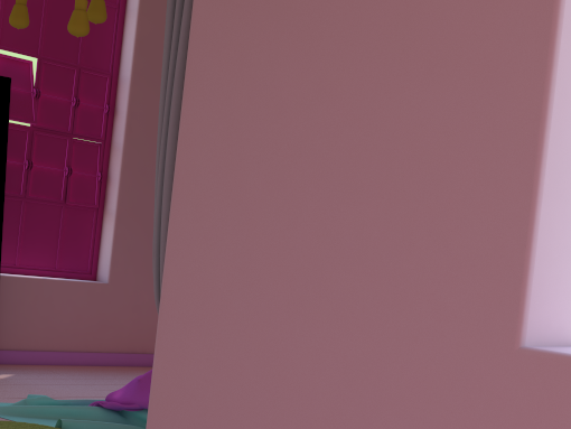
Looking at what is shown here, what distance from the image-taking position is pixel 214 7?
3254 millimetres

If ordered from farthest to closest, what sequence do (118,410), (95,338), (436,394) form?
(95,338) → (118,410) → (436,394)

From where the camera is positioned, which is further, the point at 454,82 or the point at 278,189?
the point at 278,189

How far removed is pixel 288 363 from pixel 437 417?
549mm

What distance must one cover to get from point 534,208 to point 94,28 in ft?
22.2

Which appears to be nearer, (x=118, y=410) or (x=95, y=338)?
(x=118, y=410)

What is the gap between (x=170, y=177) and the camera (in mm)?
3387

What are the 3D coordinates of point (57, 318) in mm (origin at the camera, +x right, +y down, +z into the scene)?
(-1872, 855, 8086)

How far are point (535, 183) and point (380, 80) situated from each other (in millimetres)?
582

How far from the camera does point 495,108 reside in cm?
239

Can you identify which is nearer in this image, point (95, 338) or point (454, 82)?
point (454, 82)

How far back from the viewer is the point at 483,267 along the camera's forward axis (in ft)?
7.73

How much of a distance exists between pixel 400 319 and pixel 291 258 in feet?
1.47

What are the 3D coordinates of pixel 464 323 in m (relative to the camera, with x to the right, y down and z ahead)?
(0.43, 0.26, 2.38)

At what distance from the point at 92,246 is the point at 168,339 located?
5445 mm

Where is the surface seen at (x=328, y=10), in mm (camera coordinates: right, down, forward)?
(121, -574, 2854)

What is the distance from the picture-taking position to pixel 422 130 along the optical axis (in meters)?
2.55

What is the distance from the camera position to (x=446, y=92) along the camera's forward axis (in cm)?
251

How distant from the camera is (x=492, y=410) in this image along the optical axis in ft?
7.51

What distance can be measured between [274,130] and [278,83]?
140 millimetres

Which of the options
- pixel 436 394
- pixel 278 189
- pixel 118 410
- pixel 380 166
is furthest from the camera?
pixel 118 410

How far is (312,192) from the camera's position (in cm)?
281

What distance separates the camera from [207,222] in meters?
3.15
